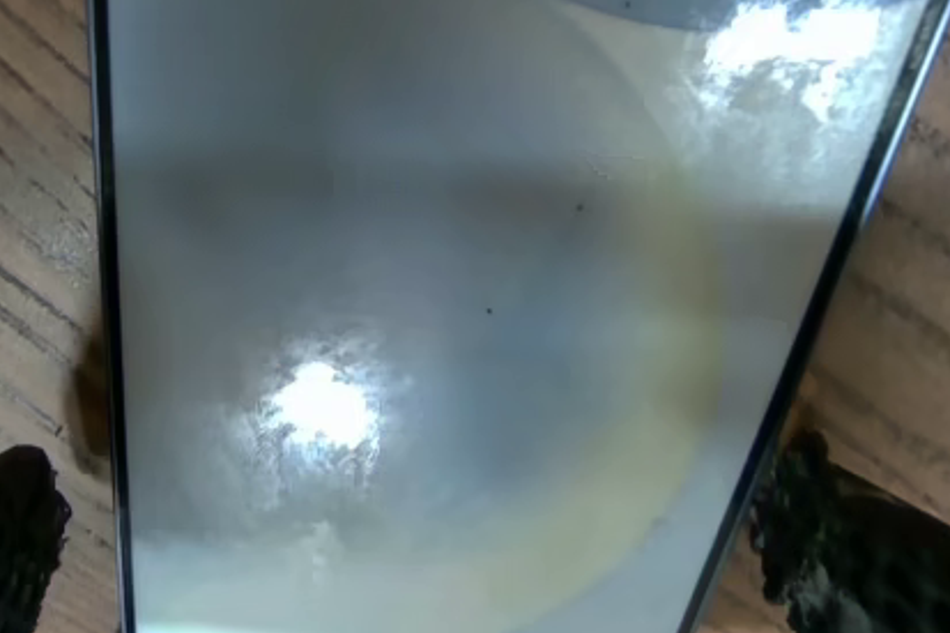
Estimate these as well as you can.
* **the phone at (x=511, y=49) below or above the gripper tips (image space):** above
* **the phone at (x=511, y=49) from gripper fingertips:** 5.7 centimetres
